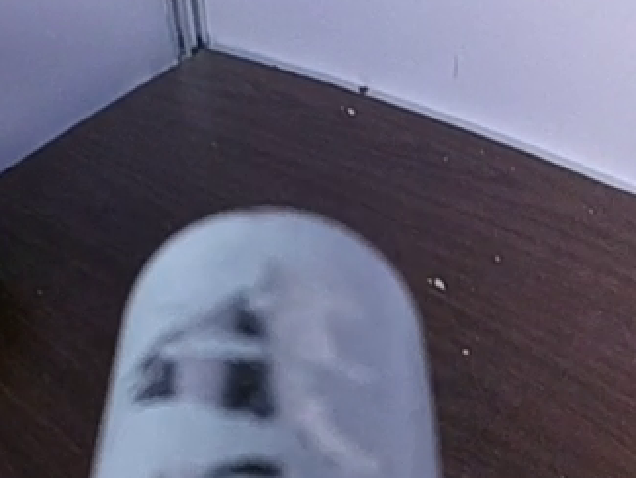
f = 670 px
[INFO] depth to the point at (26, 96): 0.572 metres
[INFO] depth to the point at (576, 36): 0.472 metres
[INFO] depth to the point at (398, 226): 0.455 metres
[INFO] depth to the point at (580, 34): 0.469 metres
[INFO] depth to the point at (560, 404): 0.341 metres
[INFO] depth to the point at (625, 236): 0.446 metres
